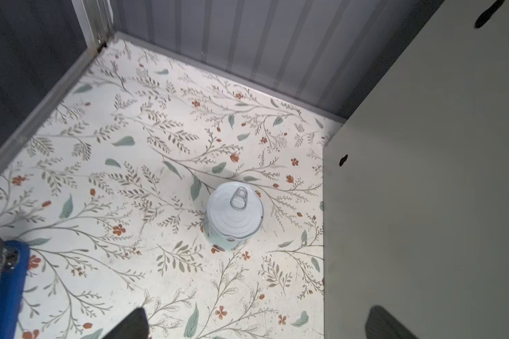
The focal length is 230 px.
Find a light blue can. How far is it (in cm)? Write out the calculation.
Location: (233, 219)
Edges: (211, 194), (250, 236)
Apparent size = √((250 − 211)² + (236 − 194)²) = 57 px
Physical size ≈ 7.1 cm
Distance = focal length × physical size / apparent size = 230 × 7.1 / 57 = 28.6 cm
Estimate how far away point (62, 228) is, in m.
0.285
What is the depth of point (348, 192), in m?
0.346
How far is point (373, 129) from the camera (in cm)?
32.5
